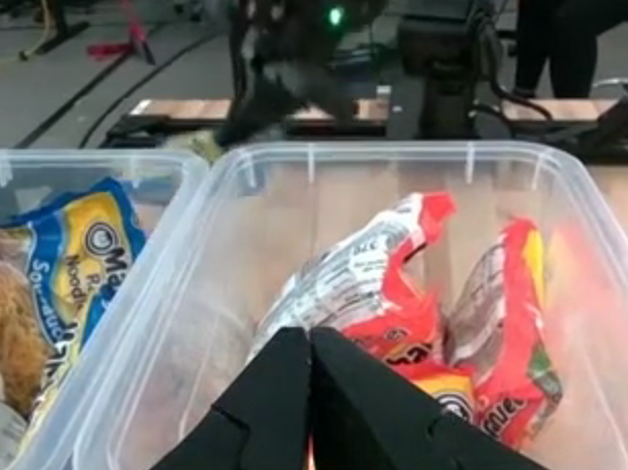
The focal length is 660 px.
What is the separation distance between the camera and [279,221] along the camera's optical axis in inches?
15.75

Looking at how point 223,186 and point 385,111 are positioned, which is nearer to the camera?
point 223,186

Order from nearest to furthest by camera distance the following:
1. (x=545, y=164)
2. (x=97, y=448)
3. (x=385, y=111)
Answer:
(x=97, y=448) < (x=545, y=164) < (x=385, y=111)

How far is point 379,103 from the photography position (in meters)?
0.894

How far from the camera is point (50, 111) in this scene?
3.351 metres

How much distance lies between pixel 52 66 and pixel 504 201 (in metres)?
4.242

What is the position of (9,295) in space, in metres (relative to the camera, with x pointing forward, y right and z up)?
(0.387, -0.187, -0.037)

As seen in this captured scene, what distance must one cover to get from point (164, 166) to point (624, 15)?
2.062m

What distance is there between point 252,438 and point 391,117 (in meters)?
0.730

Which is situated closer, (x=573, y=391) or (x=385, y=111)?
(x=573, y=391)

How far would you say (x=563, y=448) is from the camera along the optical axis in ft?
0.967

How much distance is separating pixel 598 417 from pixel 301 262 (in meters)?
0.190

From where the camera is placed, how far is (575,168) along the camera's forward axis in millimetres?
355

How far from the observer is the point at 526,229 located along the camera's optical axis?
1.184 feet

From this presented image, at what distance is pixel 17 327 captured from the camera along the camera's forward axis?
386mm

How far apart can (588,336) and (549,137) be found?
0.467 meters

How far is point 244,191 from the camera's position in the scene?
0.379 metres

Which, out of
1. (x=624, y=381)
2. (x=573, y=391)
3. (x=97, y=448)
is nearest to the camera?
(x=97, y=448)

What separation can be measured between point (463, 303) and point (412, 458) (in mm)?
318

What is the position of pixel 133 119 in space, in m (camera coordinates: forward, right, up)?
(0.836, -0.234, 0.149)

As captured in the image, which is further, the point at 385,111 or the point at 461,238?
the point at 385,111

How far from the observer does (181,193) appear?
350mm

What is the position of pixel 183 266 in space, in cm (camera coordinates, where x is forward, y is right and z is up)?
(28.6, -5.8, -1.4)
